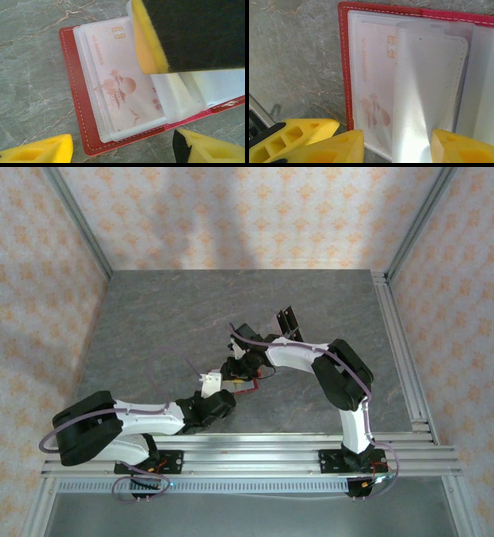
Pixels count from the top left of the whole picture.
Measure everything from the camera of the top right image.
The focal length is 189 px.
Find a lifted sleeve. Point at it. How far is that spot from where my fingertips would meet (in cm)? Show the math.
Where the fingertips would meet: at (397, 137), depth ≈ 9.3 cm
Lifted sleeve: at (413, 112), depth ≈ 9.6 cm
Ahead = object depth - fingertip depth = 9.6 - 9.3 = 0.3 cm
Right of the fingertips ≈ 0.9 cm
Down from the fingertips ≈ -1.2 cm
Total distance = √(ahead² + right² + down²) = √(0.3² + 0.9² + (-1.2)²) = 1.5 cm
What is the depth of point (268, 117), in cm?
31.7
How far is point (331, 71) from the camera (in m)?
0.155
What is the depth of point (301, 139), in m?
0.132
